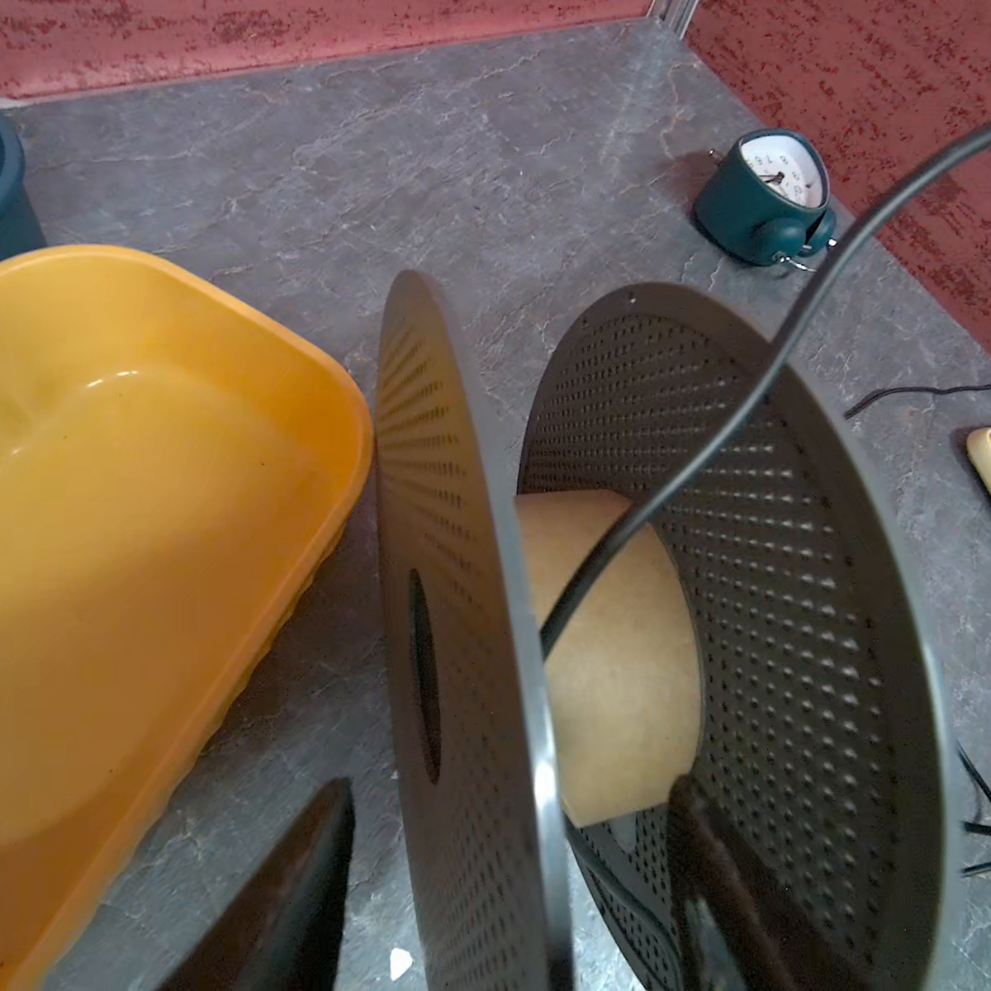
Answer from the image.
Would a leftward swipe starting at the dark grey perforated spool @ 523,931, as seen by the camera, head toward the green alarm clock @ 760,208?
No
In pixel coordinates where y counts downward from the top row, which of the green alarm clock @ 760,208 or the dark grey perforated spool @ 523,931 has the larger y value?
The dark grey perforated spool
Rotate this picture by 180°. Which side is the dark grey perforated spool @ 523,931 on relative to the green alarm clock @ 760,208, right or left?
Right
